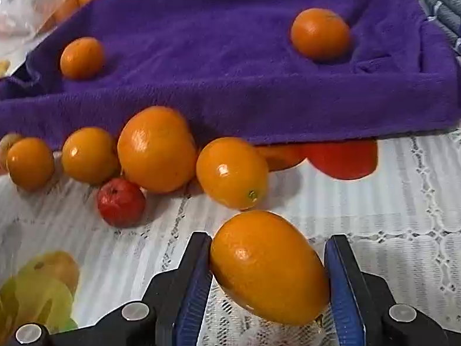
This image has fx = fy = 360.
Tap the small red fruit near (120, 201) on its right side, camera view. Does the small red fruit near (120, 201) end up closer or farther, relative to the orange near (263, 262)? Farther.
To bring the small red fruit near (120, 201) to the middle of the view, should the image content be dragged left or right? Right.
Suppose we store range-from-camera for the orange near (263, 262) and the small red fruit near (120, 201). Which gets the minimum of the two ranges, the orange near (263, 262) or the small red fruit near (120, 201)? The orange.
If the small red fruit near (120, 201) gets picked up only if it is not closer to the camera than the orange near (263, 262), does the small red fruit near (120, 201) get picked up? Yes.
